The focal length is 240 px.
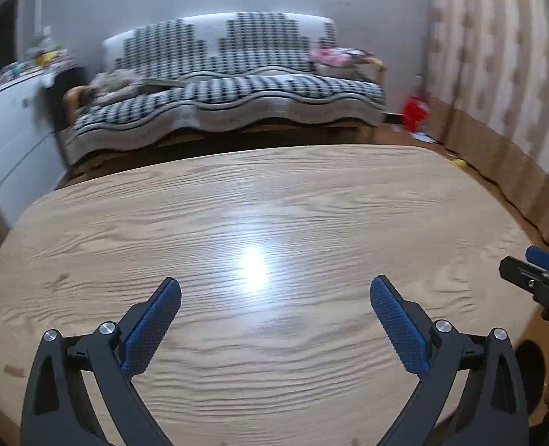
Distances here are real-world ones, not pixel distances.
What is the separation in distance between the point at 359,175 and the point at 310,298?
0.283 metres

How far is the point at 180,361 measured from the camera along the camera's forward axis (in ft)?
0.606

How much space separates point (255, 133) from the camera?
3.369 feet

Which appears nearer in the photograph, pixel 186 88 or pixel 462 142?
pixel 186 88

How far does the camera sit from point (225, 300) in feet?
0.785

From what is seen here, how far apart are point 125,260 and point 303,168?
0.345m

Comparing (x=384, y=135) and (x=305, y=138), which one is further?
(x=384, y=135)

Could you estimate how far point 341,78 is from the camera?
114.9 cm

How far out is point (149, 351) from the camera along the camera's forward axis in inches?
2.83

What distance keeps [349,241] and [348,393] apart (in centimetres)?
19.4

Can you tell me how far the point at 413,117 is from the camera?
6.175 ft

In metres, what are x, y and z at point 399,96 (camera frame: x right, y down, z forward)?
(1.261, -1.252, 1.859)

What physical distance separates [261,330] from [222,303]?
0.171ft

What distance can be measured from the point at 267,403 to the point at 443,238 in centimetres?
33.8

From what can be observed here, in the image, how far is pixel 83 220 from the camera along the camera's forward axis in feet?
1.058

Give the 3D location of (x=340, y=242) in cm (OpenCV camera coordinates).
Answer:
(8.7, 2.6, 30.2)

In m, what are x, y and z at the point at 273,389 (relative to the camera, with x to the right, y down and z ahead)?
(0.000, 0.149, 0.171)

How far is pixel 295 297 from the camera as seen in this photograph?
0.802ft

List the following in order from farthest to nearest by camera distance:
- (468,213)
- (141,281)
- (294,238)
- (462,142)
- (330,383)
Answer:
(462,142) > (468,213) > (294,238) > (141,281) > (330,383)

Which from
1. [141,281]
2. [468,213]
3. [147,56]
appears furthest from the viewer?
[147,56]

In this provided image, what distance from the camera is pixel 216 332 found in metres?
0.213

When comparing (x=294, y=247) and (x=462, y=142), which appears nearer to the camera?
(x=294, y=247)

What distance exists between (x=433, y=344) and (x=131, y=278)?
303 mm
